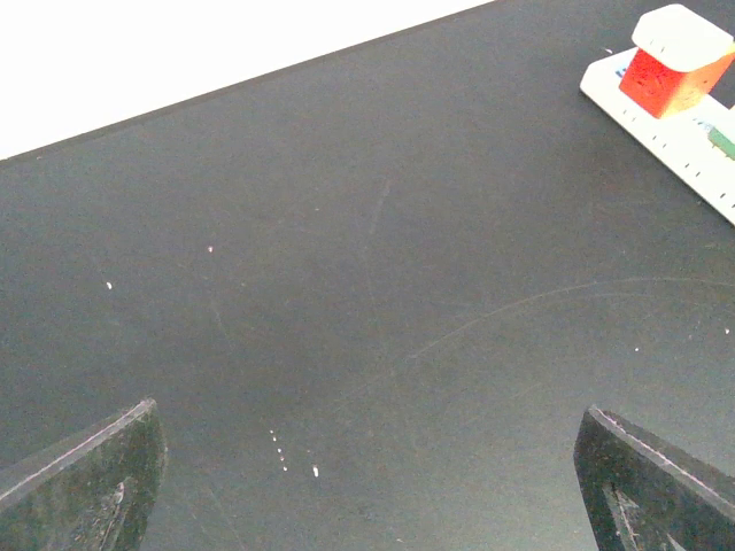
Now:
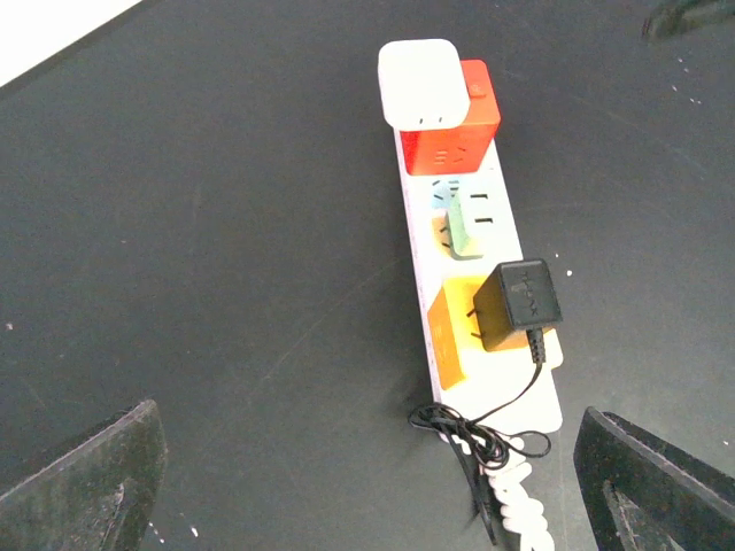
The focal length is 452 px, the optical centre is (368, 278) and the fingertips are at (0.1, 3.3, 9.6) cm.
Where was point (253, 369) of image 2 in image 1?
[402, 345]
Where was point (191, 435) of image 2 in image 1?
[333, 385]
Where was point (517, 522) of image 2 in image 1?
out of view
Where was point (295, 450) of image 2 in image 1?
[426, 430]
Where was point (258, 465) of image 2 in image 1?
[389, 432]
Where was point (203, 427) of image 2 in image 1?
[345, 382]
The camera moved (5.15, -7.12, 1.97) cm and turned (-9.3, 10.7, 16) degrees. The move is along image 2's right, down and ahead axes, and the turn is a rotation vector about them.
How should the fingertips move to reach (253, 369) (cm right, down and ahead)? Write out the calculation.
In image 1: (402, 345)
Lens distortion: small
Corrected for the turn = (402, 345) rotated by (9.3, -10.7, -16) degrees = (325, 272)
Disparity in y = 272 - 369 = -97 px
Pixels from centre = 272 - 278 = -6 px
Depth = (focal length * move down - pixels from centre * move ahead) / disparity = (452 * (-7.12) - (-6) * 1.97) / (-97) = (-3218.24 - (-11.82)) / (-97) = -3206.42 / (-97) = 33.1 cm
Right of the camera = (x - centre x) * depth / focal length = (253 - 368) * 33.1 / 452 = -8.4 cm
Down from the camera = (y - centre y) * depth / focal length = (369 - 278) * 33.1 / 452 = 6.7 cm
Offset = (right, down, depth) - fingertips = (-8.4, 6.7, 33.1) - (0.1, 3.3, 9.6) = (-8.5, 3.4, 23.5) cm
Would closing now pinch that exact spot? no
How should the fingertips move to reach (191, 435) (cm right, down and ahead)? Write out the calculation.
In image 1: (333, 385)
Lens distortion: small
Corrected for the turn = (333, 385) rotated by (9.3, -10.7, -16) degrees = (270, 329)
Disparity in y = 329 - 435 = -106 px
Pixels from centre = 329 - 278 = 51 px
Depth = (focal length * move down - pixels from centre * move ahead) / disparity = (452 * (-7.12) - 51 * 1.97) / (-106) = (-3218.24 - 100.47) / (-106) = -3318.71 / (-106) = 31.3 cm
Right of the camera ~ -12.4 cm
Down from the camera ~ 11.0 cm
Offset = (right, down, depth) - fingertips = (-12.4, 11.0, 31.3) - (0.1, 3.3, 9.6) = (-12.5, 7.7, 21.7) cm
Would closing now pinch that exact spot? no
